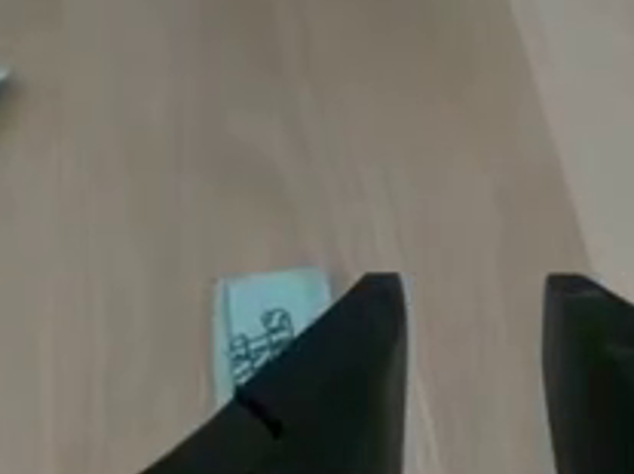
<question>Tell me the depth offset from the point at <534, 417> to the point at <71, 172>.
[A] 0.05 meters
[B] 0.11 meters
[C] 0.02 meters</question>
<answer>A</answer>
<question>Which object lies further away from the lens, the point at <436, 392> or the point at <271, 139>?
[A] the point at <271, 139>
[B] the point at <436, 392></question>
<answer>A</answer>
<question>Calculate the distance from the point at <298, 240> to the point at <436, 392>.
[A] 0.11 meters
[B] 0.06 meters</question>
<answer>B</answer>
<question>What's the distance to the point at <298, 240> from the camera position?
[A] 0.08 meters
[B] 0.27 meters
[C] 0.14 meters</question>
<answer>B</answer>
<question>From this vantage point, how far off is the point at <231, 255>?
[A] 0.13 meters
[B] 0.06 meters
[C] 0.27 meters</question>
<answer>C</answer>
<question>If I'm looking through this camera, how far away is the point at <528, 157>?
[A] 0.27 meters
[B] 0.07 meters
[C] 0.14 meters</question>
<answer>A</answer>
